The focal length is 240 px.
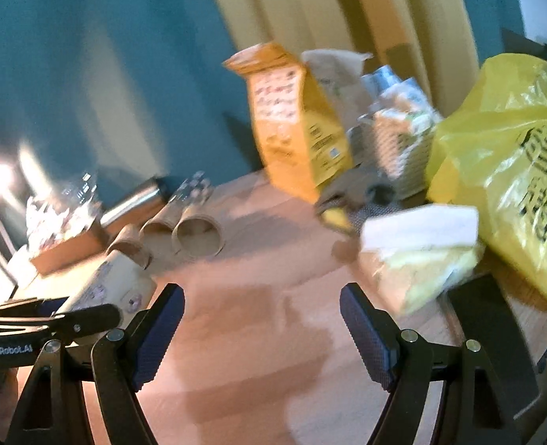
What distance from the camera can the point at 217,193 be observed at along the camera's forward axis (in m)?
0.537

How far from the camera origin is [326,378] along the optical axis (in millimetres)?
190

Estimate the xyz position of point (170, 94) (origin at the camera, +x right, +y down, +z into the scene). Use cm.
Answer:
(-21.2, -26.6, 43.0)

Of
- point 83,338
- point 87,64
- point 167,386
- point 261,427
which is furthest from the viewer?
point 87,64

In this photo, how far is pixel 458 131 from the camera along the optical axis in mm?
211

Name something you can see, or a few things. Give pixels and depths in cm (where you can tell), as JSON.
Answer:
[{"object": "yellow plastic bag", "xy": [515, 166]}, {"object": "tissue pack", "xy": [416, 249], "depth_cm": 20.8}, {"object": "white basket", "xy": [400, 134], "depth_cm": 28.3}]

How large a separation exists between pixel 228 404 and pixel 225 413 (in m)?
0.011

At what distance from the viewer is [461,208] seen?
0.184 metres

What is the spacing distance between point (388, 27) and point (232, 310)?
1.938 feet

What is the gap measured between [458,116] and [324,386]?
0.344 metres

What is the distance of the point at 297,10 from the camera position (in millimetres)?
364

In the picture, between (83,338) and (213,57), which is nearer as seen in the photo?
(83,338)

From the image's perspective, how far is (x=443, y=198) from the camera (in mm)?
216

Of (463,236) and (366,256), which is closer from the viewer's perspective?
(463,236)

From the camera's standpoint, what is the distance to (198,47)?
39.4cm

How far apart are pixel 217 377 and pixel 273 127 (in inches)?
14.15

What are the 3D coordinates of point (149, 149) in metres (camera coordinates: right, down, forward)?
(-0.277, -0.164, 0.484)

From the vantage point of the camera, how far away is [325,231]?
348 millimetres
